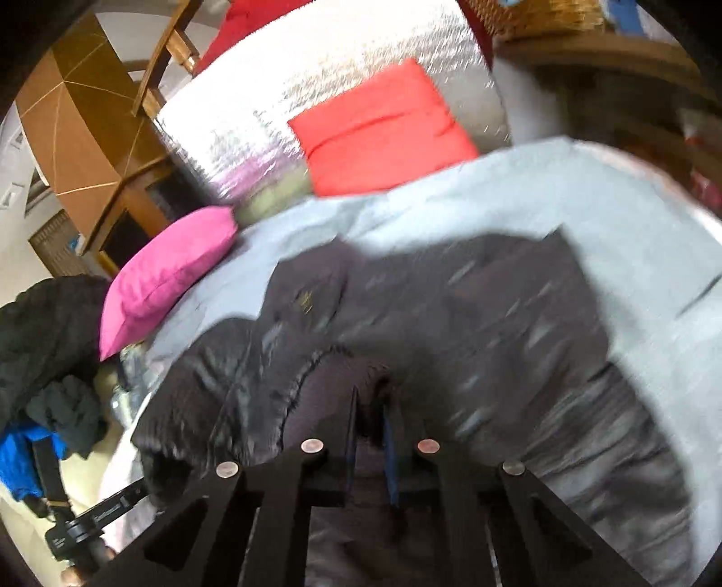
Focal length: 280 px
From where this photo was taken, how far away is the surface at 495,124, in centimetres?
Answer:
About 60.7 centimetres.
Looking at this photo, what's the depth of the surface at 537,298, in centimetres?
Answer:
Somewhere near 15.8 centimetres.
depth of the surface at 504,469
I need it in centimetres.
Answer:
The depth is 6.5 centimetres.
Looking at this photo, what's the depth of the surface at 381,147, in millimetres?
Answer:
Close to 543 millimetres.
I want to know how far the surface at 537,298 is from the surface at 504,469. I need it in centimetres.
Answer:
The distance is about 13.2 centimetres.
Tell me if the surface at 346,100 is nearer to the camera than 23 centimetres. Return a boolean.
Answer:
false
